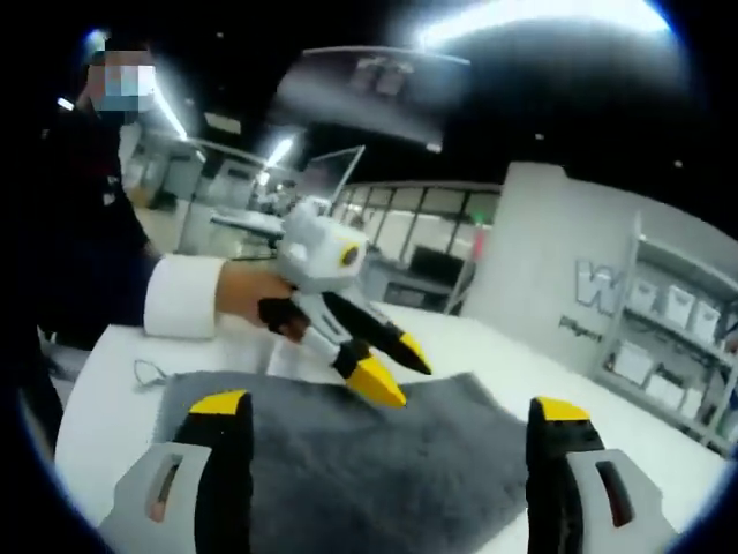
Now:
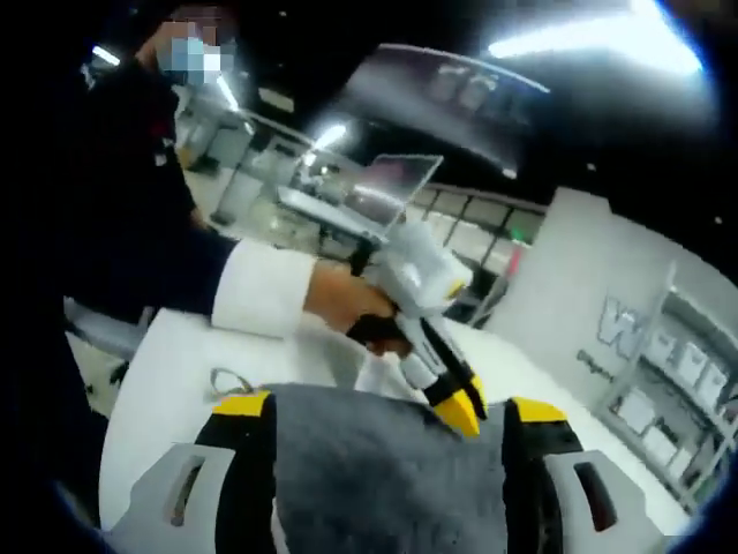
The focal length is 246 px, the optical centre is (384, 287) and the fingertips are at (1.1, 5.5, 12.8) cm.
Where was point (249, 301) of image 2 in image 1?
[170, 307]
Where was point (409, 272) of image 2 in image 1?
[297, 249]
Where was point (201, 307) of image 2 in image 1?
[134, 319]
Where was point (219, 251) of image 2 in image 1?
[144, 269]
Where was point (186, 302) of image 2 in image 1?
[122, 316]
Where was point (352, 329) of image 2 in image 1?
[264, 320]
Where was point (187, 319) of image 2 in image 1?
[127, 331]
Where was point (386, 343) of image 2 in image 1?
[295, 326]
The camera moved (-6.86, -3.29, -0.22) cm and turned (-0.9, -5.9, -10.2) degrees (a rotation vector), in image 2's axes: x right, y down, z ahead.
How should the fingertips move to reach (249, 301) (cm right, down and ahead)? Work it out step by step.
In image 1: (170, 307)
Lens distortion: too large to triangulate
Estimated depth ≈ 19.9 cm
Right of the camera ≈ -12.3 cm
Down from the camera ≈ 1.3 cm
Offset = (right, down, depth) - fingertips = (-12.3, 1.3, 19.9) - (1.1, 5.5, 12.8) = (-13.4, -4.2, 7.1) cm
Between the fingers? no
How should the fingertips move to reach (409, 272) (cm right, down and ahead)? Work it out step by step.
In image 1: (297, 249)
Lens distortion: small
With the camera's turn undone = (297, 249) rotated by (0.9, 5.9, 10.2) degrees = (332, 234)
Disparity in x = 332 - 409 = -77 px
Pixels from centre = 332 - 384 = -52 px
Depth = (focal length × move right - pixels from centre × move ahead) / disparity = (246 × (-6.86) - (-52) × (-0.22)) / (-77) = (-1687.56 - 11.44) / (-77) = -1699 / (-77) = 22.1 cm
Right of the camera = (x - centre x) × depth / focal length = (409 - 384) × 22.1 / 246 = 2.2 cm
Down from the camera = (y - centre y) × depth / focal length = (272 - 287) × 22.1 / 246 = -1.3 cm
Offset = (right, down, depth) - fingertips = (2.2, -1.3, 22.1) - (1.1, 5.5, 12.8) = (1.1, -6.8, 9.3) cm
Between the fingers? no
